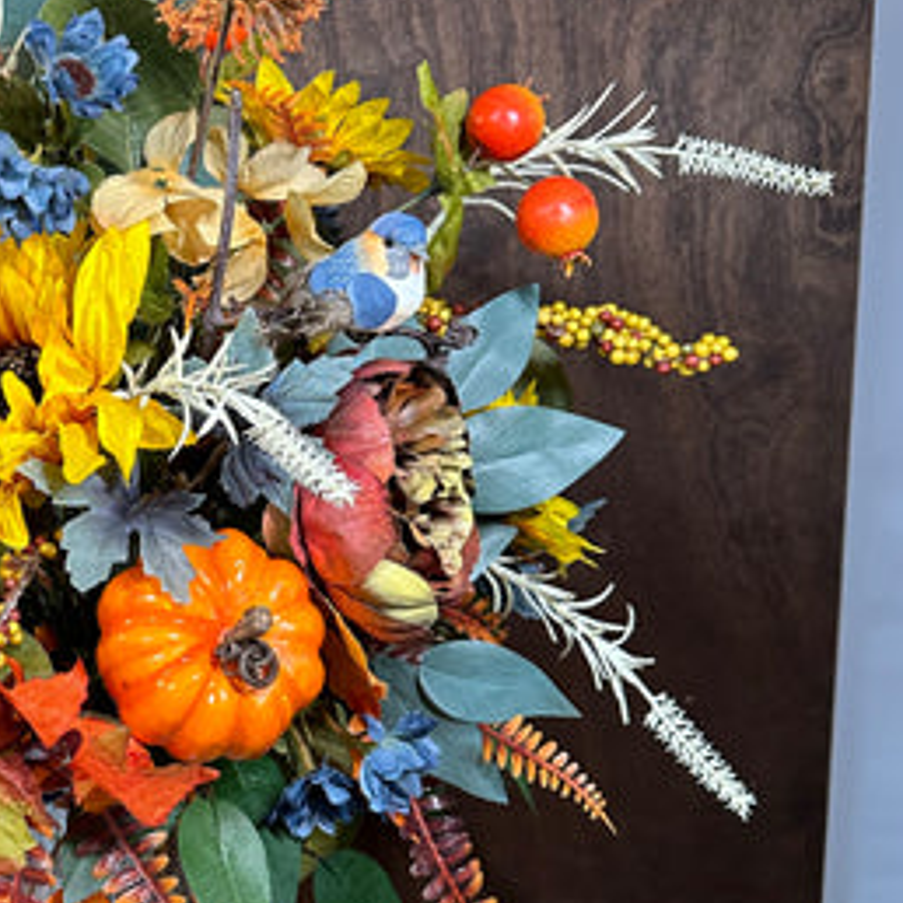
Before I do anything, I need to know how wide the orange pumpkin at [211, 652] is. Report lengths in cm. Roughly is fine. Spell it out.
nine centimetres

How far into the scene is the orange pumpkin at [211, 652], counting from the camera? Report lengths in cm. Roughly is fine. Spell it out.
ninety-nine centimetres

